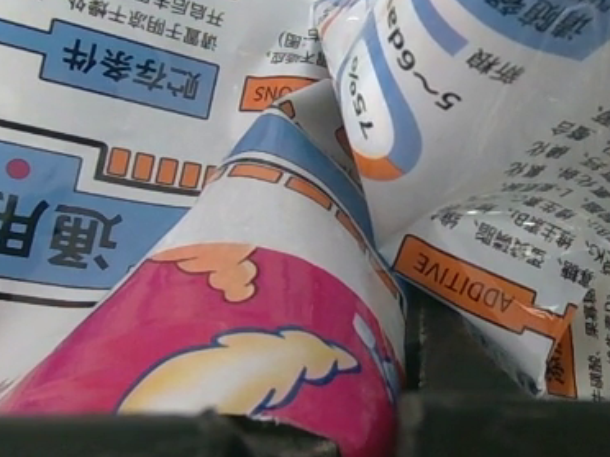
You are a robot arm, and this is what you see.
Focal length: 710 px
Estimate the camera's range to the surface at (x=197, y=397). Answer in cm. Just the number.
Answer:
8.5
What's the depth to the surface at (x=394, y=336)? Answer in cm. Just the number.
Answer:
10.3
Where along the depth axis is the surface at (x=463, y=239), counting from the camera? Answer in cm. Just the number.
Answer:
14.4
